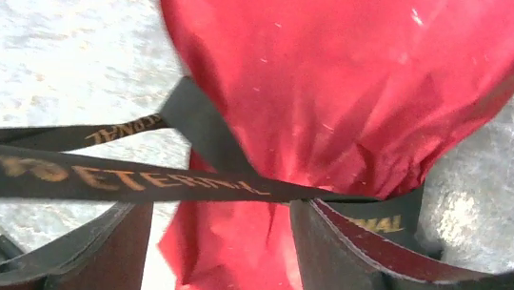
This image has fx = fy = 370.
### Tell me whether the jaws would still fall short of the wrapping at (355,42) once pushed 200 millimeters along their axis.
no

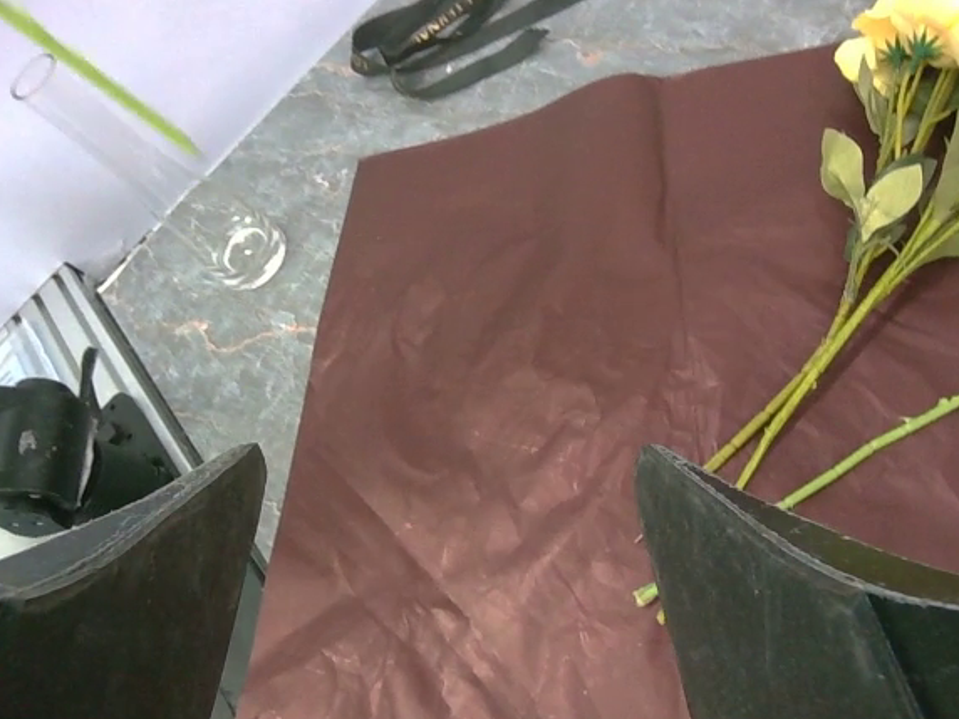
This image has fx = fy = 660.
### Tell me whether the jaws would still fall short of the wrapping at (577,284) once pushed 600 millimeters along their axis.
no

